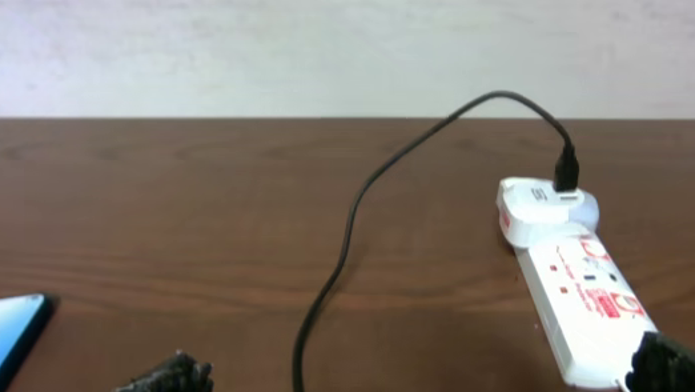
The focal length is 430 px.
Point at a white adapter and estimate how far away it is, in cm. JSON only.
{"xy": [594, 316], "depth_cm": 27.0}
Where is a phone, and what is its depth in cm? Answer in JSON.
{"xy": [13, 316], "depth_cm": 28.9}
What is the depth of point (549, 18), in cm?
52.2
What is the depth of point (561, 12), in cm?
51.8
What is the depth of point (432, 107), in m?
0.585
